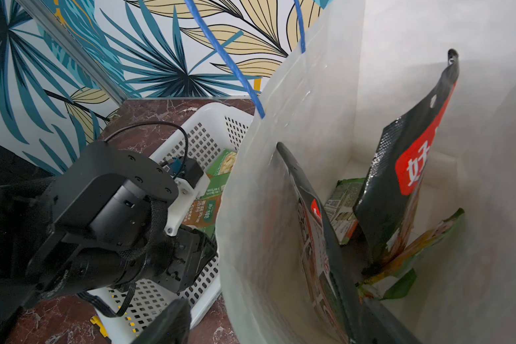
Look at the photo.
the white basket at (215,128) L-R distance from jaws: 12.6 cm to the left
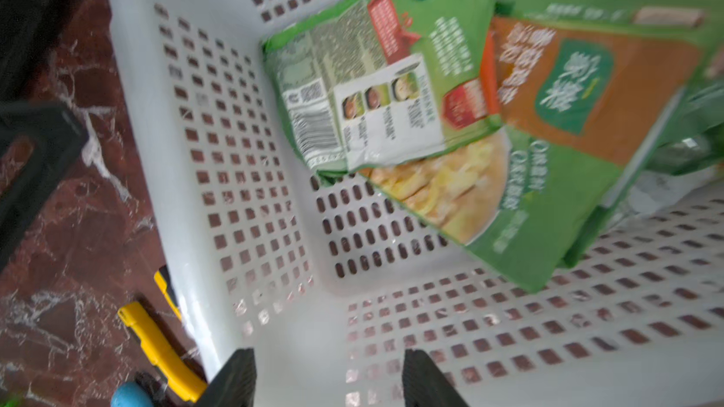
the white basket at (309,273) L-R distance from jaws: 1.4 cm to the left
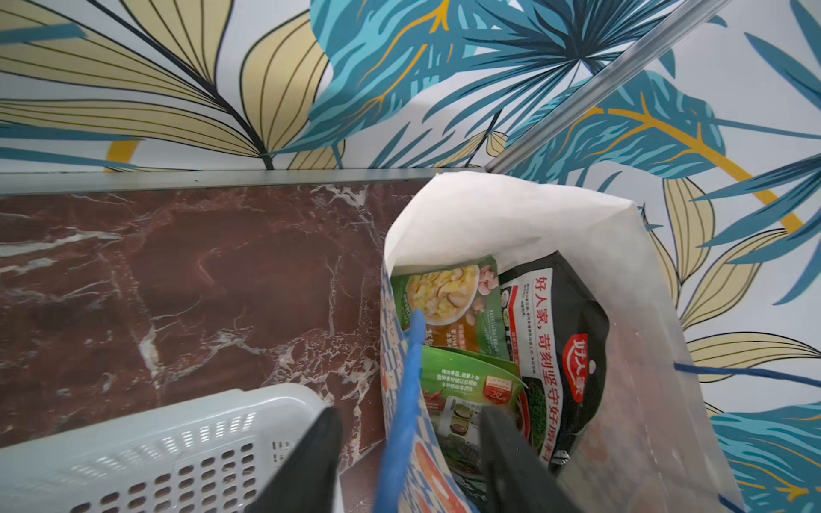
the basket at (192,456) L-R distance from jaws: 19.2 cm to the left
